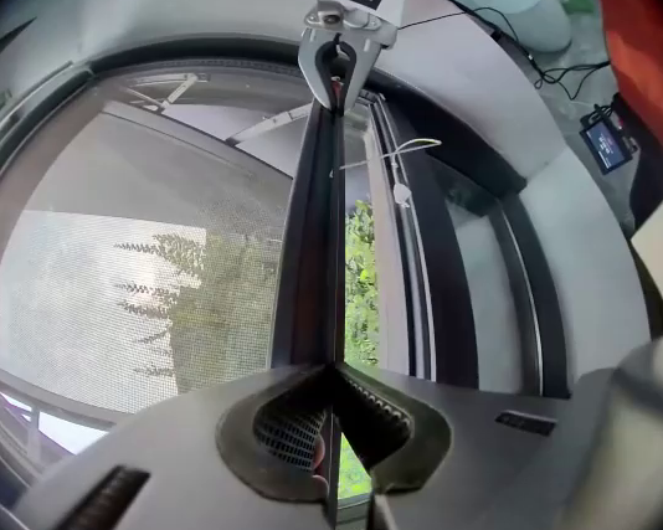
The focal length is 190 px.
Along the optical axis, the surface at x=174, y=193 is offset behind the surface at x=440, y=256 by 18.6 cm.
Along the optical axis, the surface at x=433, y=240 is offset behind the bar at x=320, y=238 by 5.3 cm.
Along the optical axis, the surface at x=435, y=129 is offset behind the surface at x=159, y=284 by 10.4 cm.
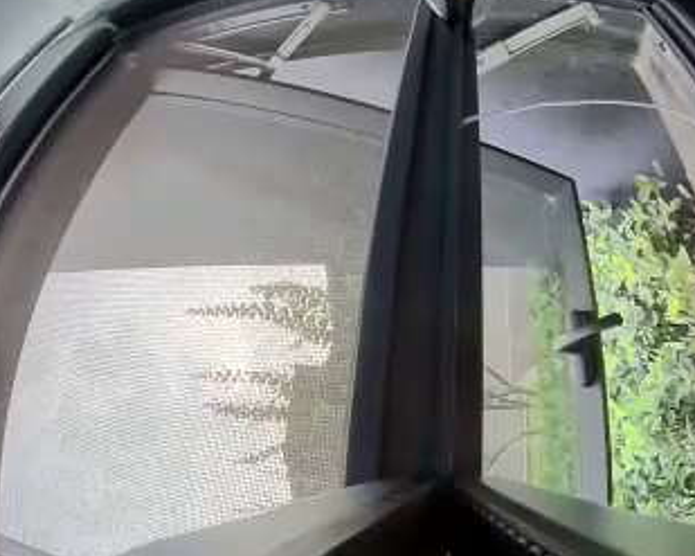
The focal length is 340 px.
Along the optical axis, the bar at x=428, y=230 is offset behind the surface at x=450, y=413 by 2.5 cm.
Along the optical axis, the surface at x=657, y=241 is offset behind the surface at x=295, y=480 by 7.8 cm.
Along the optical axis, the surface at x=257, y=115 is offset behind the surface at x=455, y=422 by 42.7 cm.
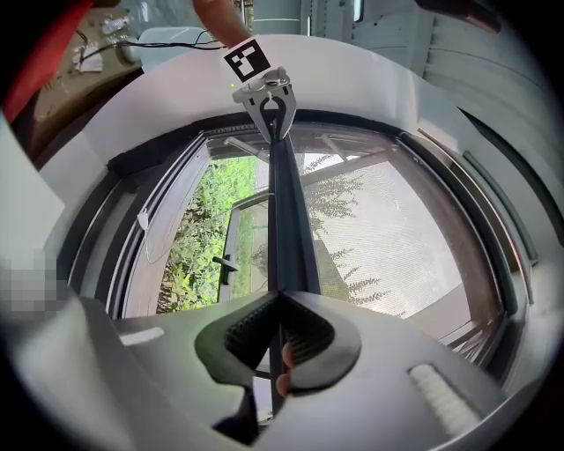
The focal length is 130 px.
Along the optical axis, the surface at x=316, y=144 is offset behind the surface at x=192, y=183 by 7.4 cm.
Along the optical axis, the surface at x=186, y=262 is offset behind the bar at x=290, y=212 by 28.7 cm.
Along the optical axis, the surface at x=392, y=284 is offset behind the surface at x=337, y=306 by 19.5 cm.
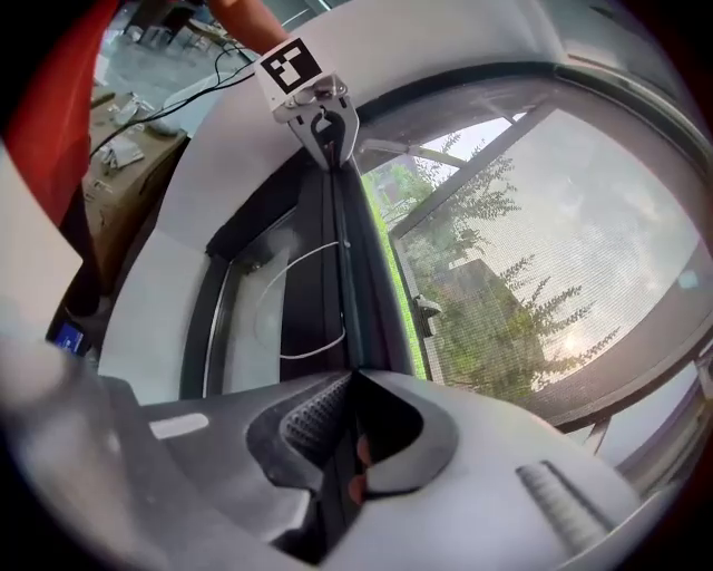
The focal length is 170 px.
Along the optical axis, the bar at x=347, y=290 is offset behind the surface at x=298, y=388 by 5.9 cm.
Along the optical axis, the surface at x=344, y=235 is offset behind the surface at x=361, y=318 by 3.0 cm.
